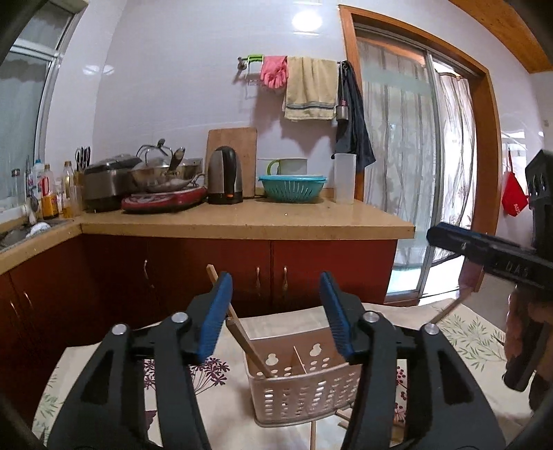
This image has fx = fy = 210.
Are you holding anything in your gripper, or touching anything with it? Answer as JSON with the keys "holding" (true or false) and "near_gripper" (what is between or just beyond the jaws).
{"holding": false, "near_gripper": "a beige plastic basket with wooden sticks or utensil handles in it"}

what depth is the teal colander at <292, 187> at
79.9cm

What is the depth value of the point at <430, 203>?
124.9cm

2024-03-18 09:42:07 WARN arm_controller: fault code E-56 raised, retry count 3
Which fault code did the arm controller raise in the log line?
The arm controller raised fault code E-56.

Which has the larger depth value, the point at <351, 253> or the kettle at <225, 177>?
the kettle at <225, 177>

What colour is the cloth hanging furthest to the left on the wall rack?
The cloth furthest to the left is pink.

What's the camera depth reading for the point at <252, 308>?
59.4cm

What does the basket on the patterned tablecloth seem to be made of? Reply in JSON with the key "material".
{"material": "plastic"}

